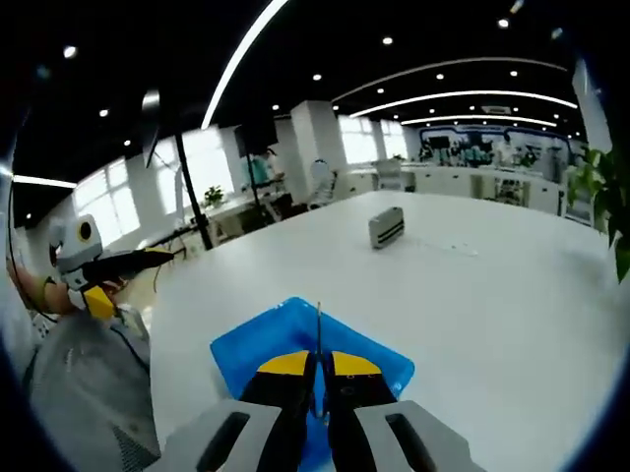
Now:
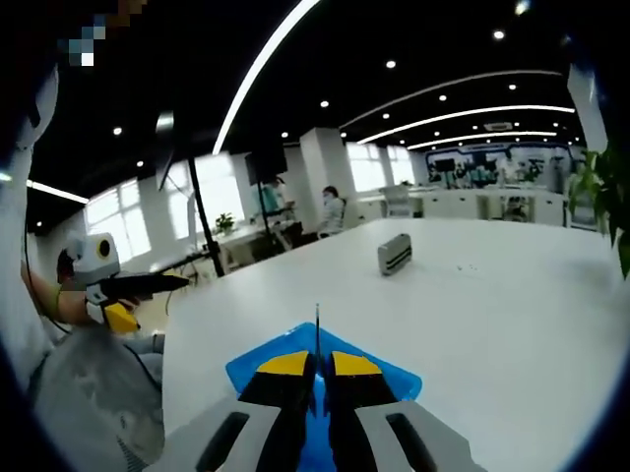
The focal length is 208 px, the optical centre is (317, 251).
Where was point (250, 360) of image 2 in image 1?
[237, 337]
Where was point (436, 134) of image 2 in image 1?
[431, 111]
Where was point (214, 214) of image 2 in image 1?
[202, 188]
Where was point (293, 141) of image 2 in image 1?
[284, 113]
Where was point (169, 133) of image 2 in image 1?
[155, 111]
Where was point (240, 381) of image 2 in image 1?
[226, 361]
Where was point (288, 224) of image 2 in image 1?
[278, 196]
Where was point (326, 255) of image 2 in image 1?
[315, 226]
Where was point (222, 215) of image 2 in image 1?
[211, 188]
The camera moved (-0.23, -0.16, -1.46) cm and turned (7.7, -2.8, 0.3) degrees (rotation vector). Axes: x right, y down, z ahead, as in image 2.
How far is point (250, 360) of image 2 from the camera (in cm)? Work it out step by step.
In image 1: (237, 337)
Lens distortion: too large to triangulate
Estimated depth ≈ 20.9 cm
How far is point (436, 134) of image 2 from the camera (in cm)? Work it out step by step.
In image 1: (431, 111)
Lens distortion: too large to triangulate
Estimated depth ≈ 462.4 cm
